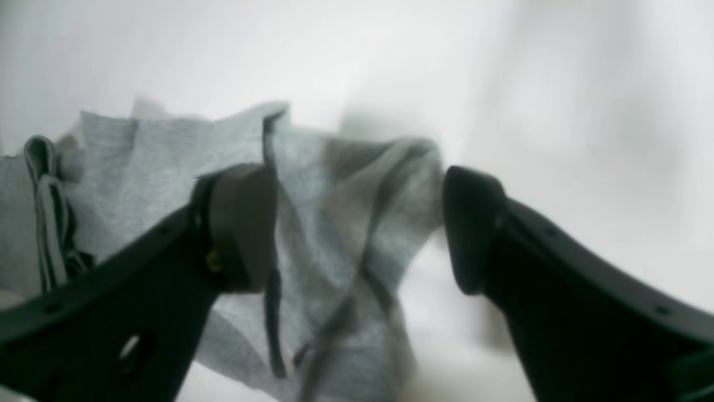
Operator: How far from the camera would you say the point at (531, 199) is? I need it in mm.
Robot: 128
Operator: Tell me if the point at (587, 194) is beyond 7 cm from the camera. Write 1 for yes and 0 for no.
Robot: 1
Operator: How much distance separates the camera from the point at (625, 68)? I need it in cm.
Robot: 11.5
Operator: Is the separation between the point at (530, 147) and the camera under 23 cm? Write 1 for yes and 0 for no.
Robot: 1
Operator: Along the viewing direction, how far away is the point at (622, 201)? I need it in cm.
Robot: 11.5
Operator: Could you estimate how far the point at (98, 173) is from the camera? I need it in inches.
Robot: 6.9
